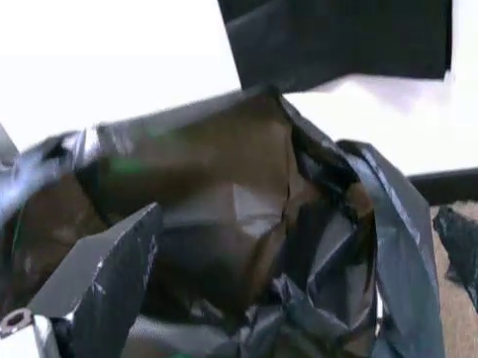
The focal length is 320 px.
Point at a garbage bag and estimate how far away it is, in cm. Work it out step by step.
Location: (307, 27)
Opposite edges: (227, 29), (450, 29)
Span in the image = 450 - 227 = 223 px
Physical span ≈ 29.2 cm
Depth = focal length * physical span / span in the image = 320 * 29.2 / 223 = 41.9 cm
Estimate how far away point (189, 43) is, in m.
0.539
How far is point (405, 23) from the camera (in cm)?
40.4
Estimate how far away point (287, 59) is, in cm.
48.1
